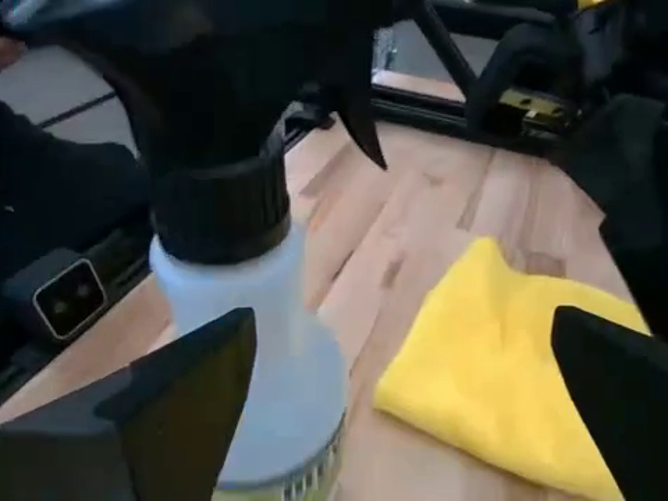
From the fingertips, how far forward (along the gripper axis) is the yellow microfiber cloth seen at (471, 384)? 15 centimetres
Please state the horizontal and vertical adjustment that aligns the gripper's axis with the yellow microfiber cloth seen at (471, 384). right 5 centimetres; down 13 centimetres
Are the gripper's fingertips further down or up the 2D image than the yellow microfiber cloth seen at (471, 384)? up
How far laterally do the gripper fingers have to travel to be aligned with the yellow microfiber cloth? right 5 centimetres
